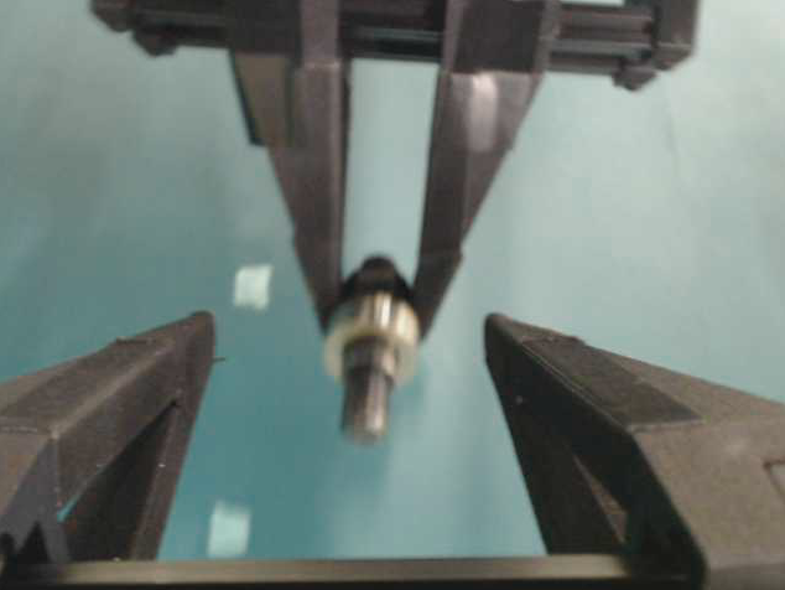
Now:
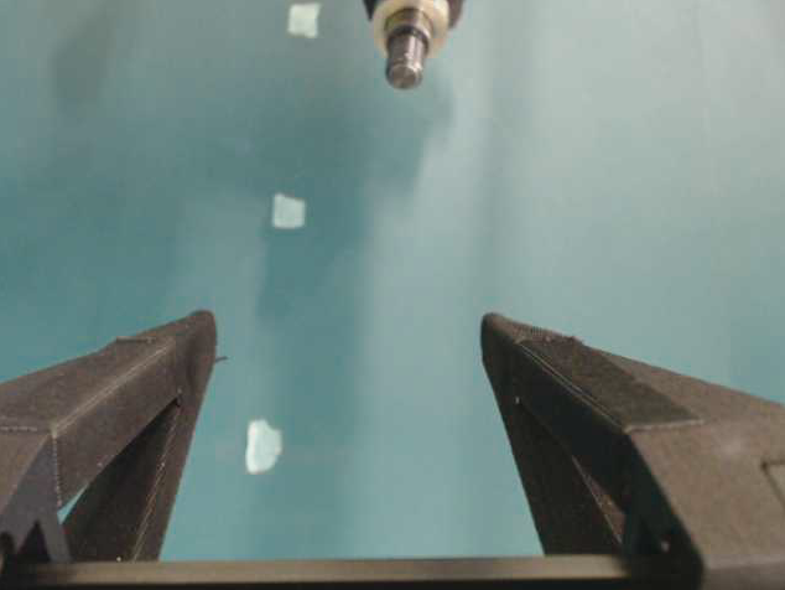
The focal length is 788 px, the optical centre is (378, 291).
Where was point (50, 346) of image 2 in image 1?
out of view
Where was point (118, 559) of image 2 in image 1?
on the gripper
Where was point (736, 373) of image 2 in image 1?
out of view
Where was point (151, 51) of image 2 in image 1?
[69, 332]
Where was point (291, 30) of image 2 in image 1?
[237, 298]
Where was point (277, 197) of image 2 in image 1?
[216, 516]
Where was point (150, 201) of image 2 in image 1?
hidden
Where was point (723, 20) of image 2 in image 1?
[726, 263]
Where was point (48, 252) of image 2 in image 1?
out of view
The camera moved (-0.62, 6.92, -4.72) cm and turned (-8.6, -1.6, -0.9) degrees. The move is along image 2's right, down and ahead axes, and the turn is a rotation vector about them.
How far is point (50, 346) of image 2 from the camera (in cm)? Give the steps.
In image 1: out of view, so can't triangulate
Depth by eye ≈ 27.7 cm
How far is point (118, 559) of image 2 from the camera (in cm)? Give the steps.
In image 1: it moves with the camera, so can't triangulate
Depth by eye ≈ 12.0 cm
